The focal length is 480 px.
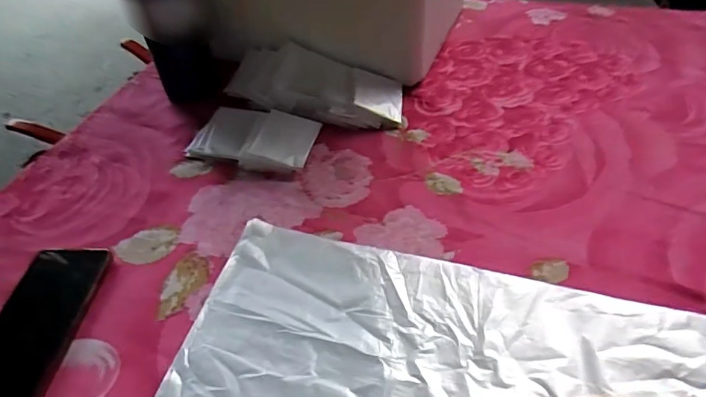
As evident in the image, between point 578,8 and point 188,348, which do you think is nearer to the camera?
point 188,348

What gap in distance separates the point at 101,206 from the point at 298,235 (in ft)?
0.751

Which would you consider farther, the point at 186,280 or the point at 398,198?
the point at 398,198

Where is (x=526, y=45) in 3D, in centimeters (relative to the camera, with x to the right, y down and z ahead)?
(25.4, -22.4, 69.9)

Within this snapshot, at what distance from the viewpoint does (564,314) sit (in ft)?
1.264

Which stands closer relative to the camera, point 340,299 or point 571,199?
point 340,299

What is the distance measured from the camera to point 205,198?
51.4cm

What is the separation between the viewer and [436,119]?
22.93 inches

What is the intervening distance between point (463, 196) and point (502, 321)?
0.147 meters

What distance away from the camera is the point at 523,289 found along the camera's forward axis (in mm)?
403

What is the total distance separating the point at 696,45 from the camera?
658mm

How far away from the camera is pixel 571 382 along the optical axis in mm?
351

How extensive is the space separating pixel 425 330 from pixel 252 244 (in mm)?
178

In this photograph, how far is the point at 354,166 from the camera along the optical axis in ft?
1.741

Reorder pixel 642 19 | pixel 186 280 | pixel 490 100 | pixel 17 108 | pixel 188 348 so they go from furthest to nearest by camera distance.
pixel 17 108 → pixel 642 19 → pixel 490 100 → pixel 186 280 → pixel 188 348

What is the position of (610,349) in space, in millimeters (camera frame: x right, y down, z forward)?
(196, 115, 365)

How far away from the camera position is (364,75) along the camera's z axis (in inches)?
24.30

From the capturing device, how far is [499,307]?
393 millimetres

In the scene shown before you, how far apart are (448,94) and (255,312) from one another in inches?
14.77

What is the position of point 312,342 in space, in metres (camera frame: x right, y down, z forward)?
(-0.033, 0.115, 0.384)

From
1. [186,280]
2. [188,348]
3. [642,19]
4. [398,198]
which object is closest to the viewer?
[188,348]

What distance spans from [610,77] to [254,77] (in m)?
0.460

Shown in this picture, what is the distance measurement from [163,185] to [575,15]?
654mm
